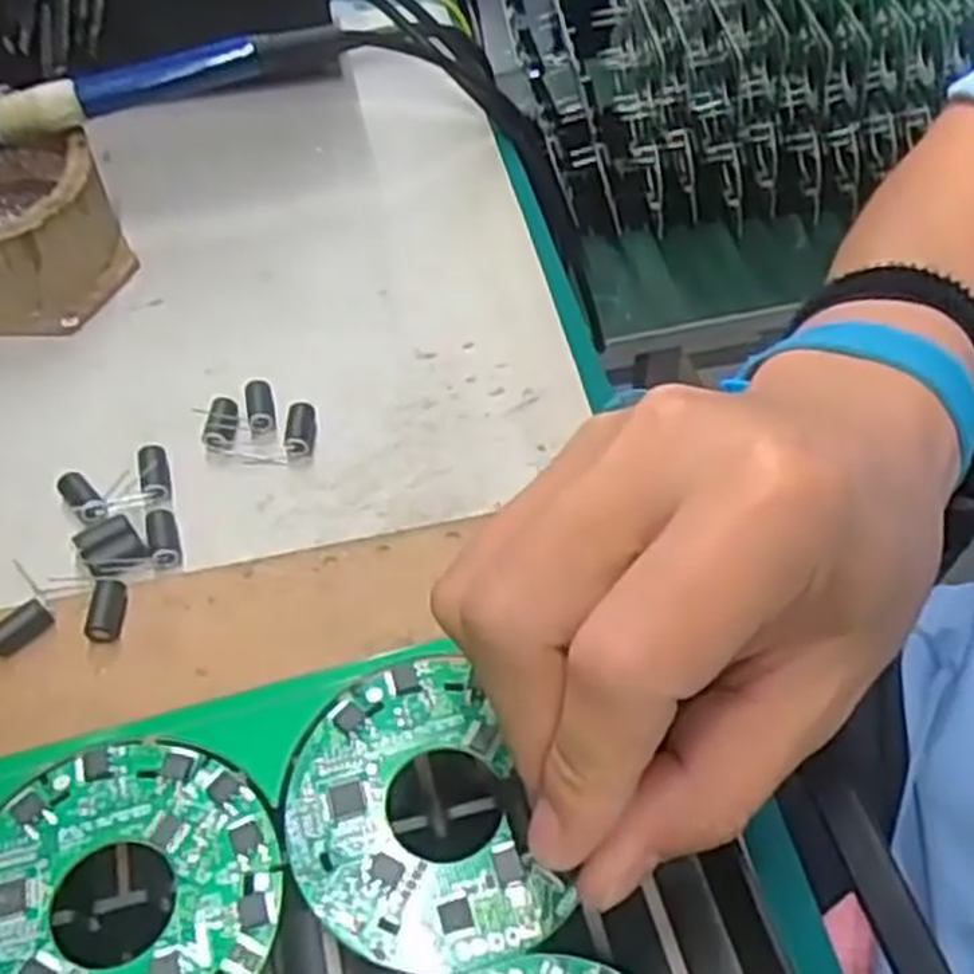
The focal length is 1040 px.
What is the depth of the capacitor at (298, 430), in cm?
34.3
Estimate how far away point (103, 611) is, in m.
0.294
